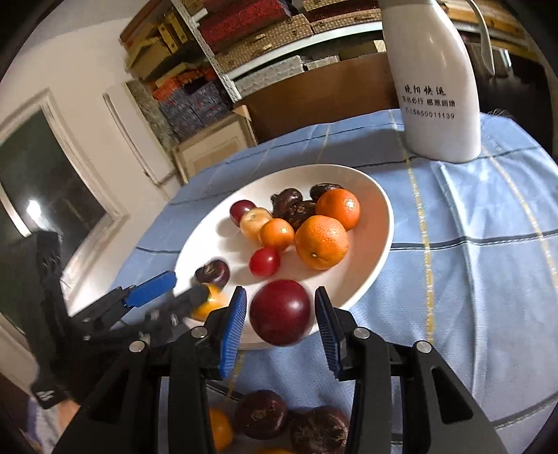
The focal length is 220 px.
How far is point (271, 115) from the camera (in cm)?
102.5
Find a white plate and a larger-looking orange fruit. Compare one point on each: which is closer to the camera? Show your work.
White plate: at (216, 237), depth ≈ 30.5 cm
Larger-looking orange fruit: at (320, 240), depth ≈ 16.9 cm
Compare the depths: 16.9 < 30.5
Closer: larger-looking orange fruit
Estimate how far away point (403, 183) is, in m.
0.24
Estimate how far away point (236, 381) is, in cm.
15.6
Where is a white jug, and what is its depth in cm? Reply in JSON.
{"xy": [431, 96], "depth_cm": 17.7}
